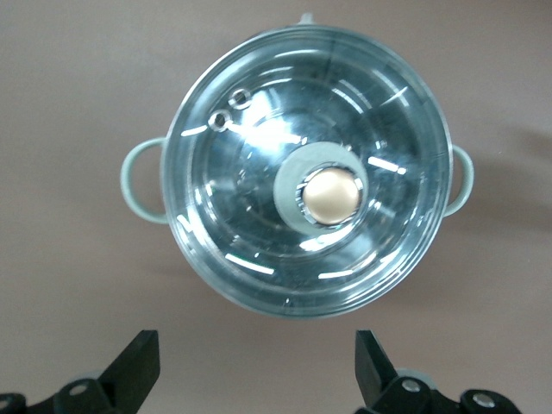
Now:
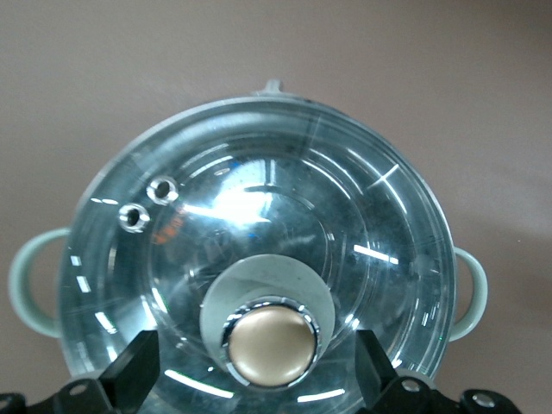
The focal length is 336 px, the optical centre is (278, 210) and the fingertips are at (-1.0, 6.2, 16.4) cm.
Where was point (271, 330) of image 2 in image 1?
[332, 183]
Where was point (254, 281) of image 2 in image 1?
[312, 161]
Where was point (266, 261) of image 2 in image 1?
[318, 146]
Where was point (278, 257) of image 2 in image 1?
[327, 143]
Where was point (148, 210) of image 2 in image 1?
[231, 114]
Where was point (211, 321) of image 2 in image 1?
[284, 190]
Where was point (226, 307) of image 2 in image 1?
[294, 179]
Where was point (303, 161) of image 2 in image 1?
[325, 85]
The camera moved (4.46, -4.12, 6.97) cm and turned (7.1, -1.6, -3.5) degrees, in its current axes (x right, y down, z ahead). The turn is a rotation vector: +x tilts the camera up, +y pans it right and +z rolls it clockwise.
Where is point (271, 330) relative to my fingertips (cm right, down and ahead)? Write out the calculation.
In image 1: (332, 183)
Lens distortion: small
Without the rotation = (332, 183) rotated by (-7.1, 1.6, 3.5) degrees = (342, 228)
Shift in y = 228 − 330 = -102 px
Pixels from centre = 228 − 210 = 18 px
Depth = (focal length × move down − pixels from centre × move ahead) / shift = (336 × (-4.12) − 18 × 6.97) / (-102) = (-1384.32 − 125.46) / (-102) = -1509.78 / (-102) = 14.8 cm
Right of the camera = (x − centre x) × depth / focal length = (271 − 278) × 14.8 / 336 = -0.3 cm
Down from the camera = (y − centre y) × depth / focal length = (330 − 210) × 14.8 / 336 = 5.3 cm
Offset = (right, down, depth) − fingertips = (-0.3, 5.3, 14.8) − (-1.0, 6.2, 16.4) = (0.7, -0.9, -1.6) cm
Between the fingers? maybe
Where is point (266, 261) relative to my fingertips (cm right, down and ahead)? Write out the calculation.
In image 1: (318, 146)
Lens distortion: small
Without the rotation = (318, 146) rotated by (-7.1, 1.6, 3.5) degrees = (329, 191)
Shift in y = 191 − 261 = -70 px
Pixels from centre = 191 − 210 = -19 px
Depth = (focal length × move down − pixels from centre × move ahead) / shift = (336 × (-4.12) − (-19) × 6.97) / (-70) = (-1384.32 − (-132.43)) / (-70) = -1251.89 / (-70) = 17.9 cm
Right of the camera = (x − centre x) × depth / focal length = (266 − 278) × 17.9 / 336 = -0.6 cm
Down from the camera = (y − centre y) × depth / focal length = (261 − 210) × 17.9 / 336 = 2.7 cm
Offset = (right, down, depth) − fingertips = (-0.6, 2.7, 17.9) − (-1.0, 6.2, 16.4) = (0.4, -3.5, 1.5) cm
Between the fingers? no
